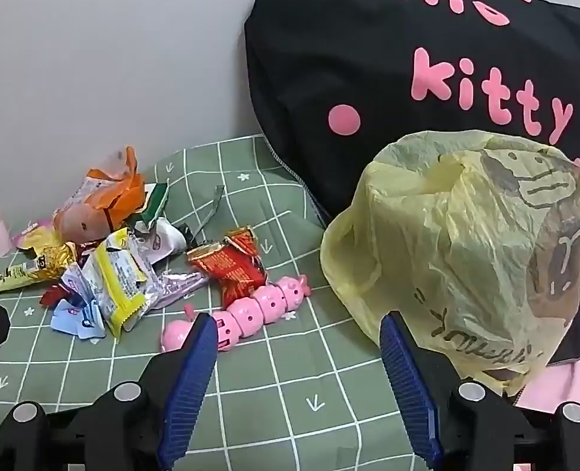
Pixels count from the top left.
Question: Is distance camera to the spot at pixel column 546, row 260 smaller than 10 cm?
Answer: nope

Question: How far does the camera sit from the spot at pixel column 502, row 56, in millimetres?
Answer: 373 mm

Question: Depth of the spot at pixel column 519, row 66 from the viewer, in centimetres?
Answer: 37.8 cm

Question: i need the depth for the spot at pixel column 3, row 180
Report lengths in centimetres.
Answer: 43.9 cm

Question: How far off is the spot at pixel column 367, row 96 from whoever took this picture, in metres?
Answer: 0.383 m

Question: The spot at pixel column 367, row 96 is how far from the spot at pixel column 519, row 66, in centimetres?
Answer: 22.3 cm

